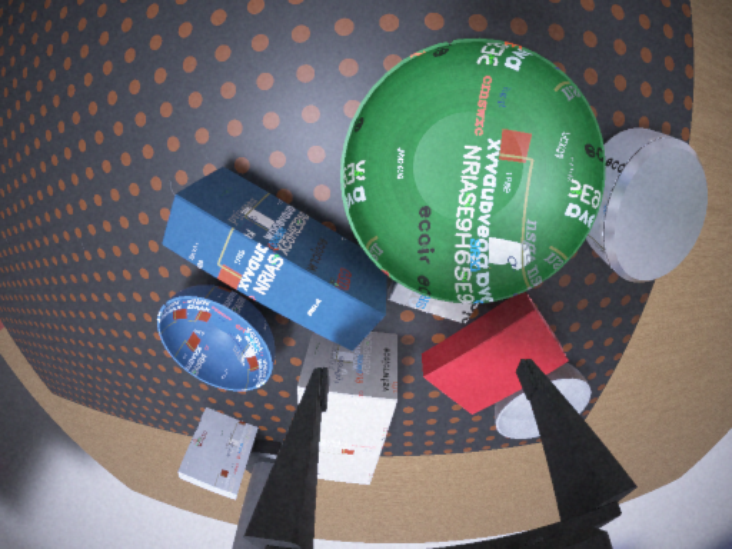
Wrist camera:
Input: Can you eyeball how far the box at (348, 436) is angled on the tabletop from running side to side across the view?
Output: 84 degrees
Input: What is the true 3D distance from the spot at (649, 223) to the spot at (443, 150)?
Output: 11.5 cm
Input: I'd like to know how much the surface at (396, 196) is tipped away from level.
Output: 28 degrees
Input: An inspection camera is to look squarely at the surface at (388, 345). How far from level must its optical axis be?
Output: 0 degrees
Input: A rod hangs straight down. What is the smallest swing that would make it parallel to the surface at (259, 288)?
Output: 90 degrees
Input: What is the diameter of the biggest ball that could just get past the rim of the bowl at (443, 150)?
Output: 11.7 cm
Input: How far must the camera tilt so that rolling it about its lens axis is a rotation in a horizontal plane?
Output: 32 degrees
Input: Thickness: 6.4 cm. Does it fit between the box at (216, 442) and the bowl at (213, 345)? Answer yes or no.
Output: Yes
